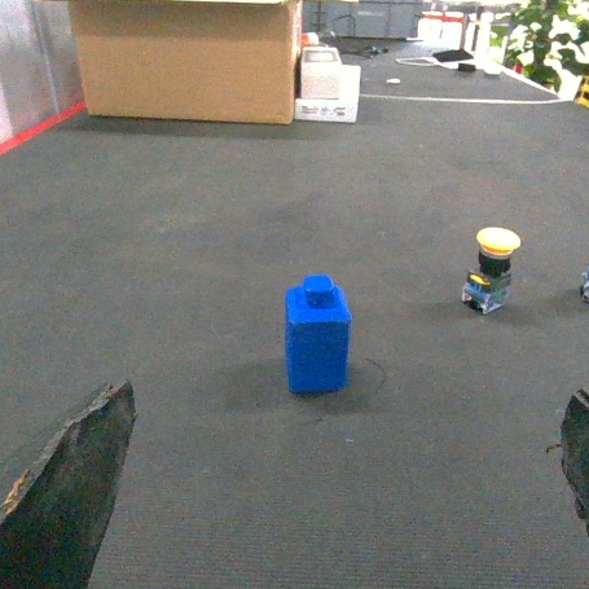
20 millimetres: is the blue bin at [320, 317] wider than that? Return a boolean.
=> True
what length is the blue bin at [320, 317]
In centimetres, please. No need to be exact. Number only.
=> 9
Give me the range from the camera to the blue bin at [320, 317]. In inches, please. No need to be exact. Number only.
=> 15
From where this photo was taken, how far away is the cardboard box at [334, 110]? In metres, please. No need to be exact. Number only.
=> 1.17
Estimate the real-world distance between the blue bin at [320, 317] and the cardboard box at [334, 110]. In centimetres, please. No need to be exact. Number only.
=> 89
